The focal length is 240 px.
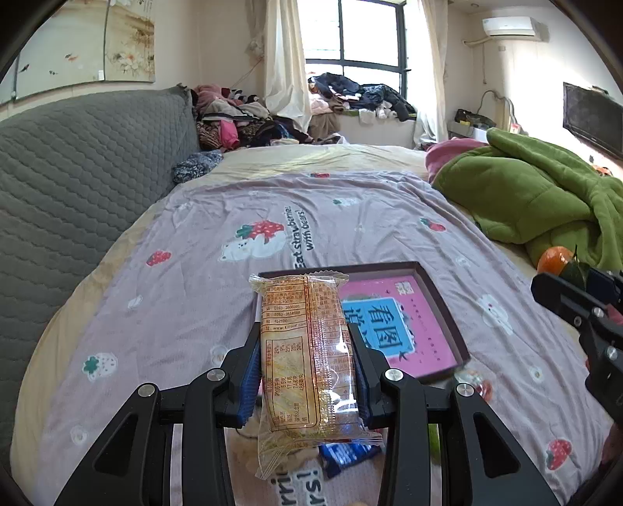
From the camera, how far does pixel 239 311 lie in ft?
1.253

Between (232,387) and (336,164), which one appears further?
(336,164)

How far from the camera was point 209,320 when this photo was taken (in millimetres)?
366

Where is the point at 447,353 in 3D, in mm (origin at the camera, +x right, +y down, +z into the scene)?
(208, 129, 298)

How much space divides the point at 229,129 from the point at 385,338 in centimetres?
171.8

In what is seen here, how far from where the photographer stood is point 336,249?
51.0 centimetres

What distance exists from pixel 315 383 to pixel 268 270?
0.390 meters

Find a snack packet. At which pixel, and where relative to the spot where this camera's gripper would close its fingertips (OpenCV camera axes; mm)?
(308, 350), offset (0, -1, -37)

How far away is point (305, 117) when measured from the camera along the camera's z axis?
6.660ft

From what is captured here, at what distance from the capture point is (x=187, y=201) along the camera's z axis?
29.39 inches

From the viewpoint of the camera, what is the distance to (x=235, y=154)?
4.504ft

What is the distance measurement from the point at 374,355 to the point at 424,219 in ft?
1.918

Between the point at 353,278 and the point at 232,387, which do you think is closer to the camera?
the point at 232,387

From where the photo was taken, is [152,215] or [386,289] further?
[152,215]

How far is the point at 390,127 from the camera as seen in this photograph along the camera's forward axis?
7.779 ft

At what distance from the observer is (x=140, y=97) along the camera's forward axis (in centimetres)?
77.4

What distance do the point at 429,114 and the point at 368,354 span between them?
9.972 ft

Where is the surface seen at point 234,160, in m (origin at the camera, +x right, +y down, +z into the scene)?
(-0.420, -0.615, 1.247)
